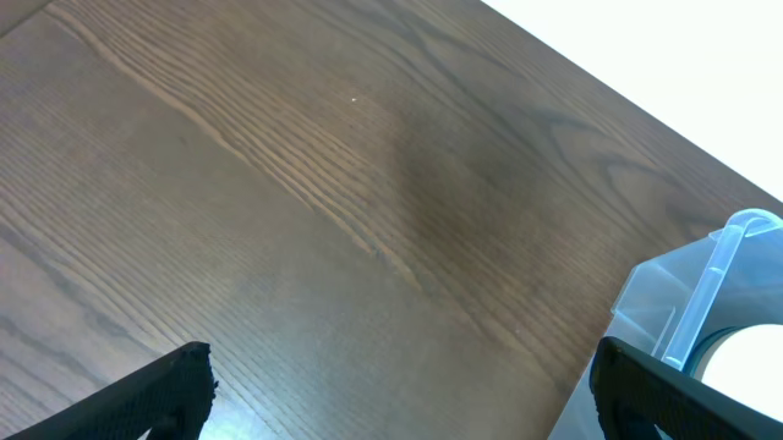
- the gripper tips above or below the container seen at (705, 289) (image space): Below
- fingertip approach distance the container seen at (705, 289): 0.167m
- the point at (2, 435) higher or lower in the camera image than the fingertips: Lower
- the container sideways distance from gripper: Right by 0.229m
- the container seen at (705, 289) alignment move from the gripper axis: Right by 0.229m and down by 0.100m
